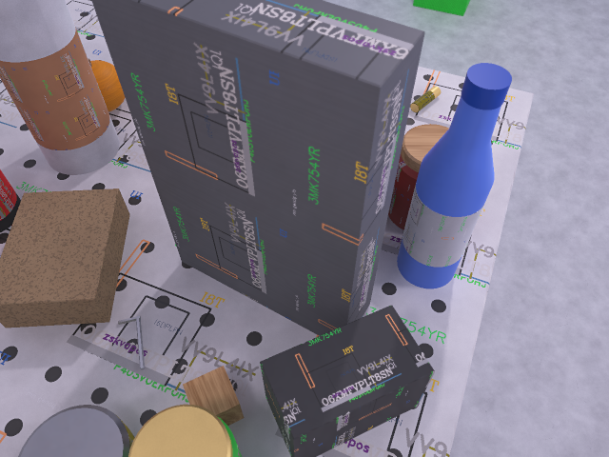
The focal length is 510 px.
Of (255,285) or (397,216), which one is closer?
(255,285)

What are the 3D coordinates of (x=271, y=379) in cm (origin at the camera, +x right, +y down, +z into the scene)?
(-2.4, 11.1, 37.5)

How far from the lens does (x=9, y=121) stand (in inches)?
26.30

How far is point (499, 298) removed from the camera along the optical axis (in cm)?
138.2

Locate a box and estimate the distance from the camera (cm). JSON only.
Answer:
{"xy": [270, 140], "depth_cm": 31.2}

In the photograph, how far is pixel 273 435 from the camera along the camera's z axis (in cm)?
42.7

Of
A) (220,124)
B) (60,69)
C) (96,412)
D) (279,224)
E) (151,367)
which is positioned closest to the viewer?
(220,124)

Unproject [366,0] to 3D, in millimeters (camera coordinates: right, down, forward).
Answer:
(284, -1037, 2324)

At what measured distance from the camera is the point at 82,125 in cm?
56.3

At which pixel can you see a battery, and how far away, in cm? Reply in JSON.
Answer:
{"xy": [425, 99], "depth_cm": 67.3}

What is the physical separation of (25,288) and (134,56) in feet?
0.844

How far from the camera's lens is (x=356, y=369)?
37.9 centimetres

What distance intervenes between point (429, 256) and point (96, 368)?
320mm

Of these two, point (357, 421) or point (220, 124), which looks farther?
point (357, 421)

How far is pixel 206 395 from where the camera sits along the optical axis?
0.411 m

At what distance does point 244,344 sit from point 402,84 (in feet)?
0.970

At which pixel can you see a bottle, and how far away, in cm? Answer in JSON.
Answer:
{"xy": [454, 182], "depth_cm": 39.7}

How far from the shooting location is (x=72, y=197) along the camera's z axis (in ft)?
1.733

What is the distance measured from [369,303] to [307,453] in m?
0.156

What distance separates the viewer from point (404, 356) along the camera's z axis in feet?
1.265
